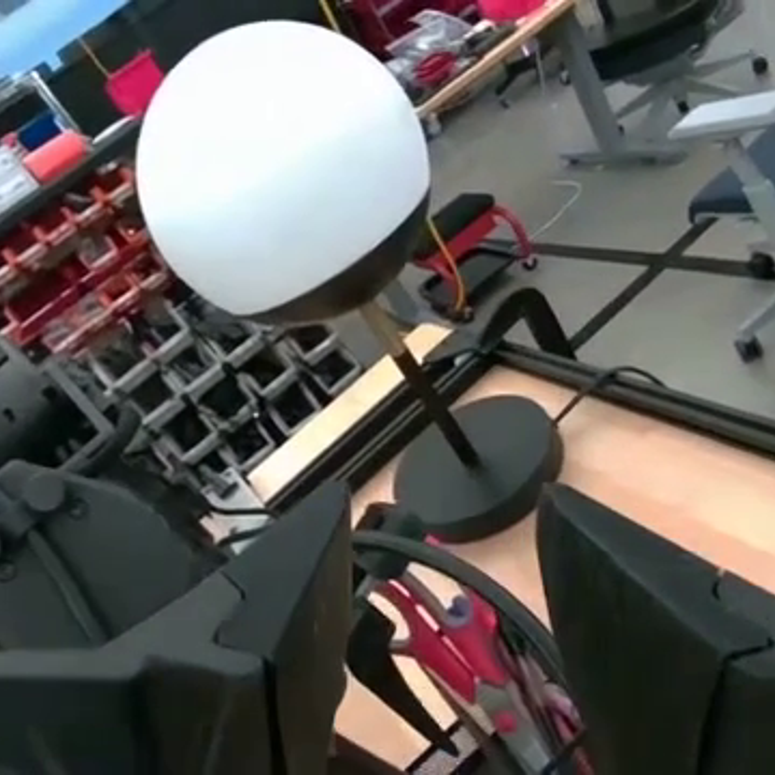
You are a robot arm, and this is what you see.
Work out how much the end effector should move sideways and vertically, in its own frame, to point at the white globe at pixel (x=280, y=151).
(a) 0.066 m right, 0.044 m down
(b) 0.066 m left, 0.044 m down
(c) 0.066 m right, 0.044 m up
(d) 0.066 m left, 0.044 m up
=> d
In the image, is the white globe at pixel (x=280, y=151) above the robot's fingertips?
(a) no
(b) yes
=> b
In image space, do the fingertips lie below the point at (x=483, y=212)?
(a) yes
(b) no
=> a
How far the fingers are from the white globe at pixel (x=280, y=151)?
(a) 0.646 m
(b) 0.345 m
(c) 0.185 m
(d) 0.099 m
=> b
